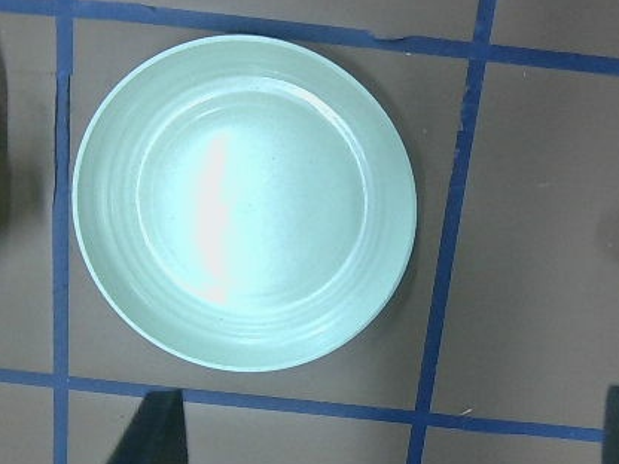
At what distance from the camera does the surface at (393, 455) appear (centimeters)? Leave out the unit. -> 46.5
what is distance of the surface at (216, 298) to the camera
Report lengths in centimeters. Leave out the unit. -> 43.3
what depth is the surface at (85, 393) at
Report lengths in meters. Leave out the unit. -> 0.465
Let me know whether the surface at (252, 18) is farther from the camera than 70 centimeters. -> no
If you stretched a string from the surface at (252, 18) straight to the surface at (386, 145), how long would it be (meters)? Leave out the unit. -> 0.105
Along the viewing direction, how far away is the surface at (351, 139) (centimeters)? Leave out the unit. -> 40.2
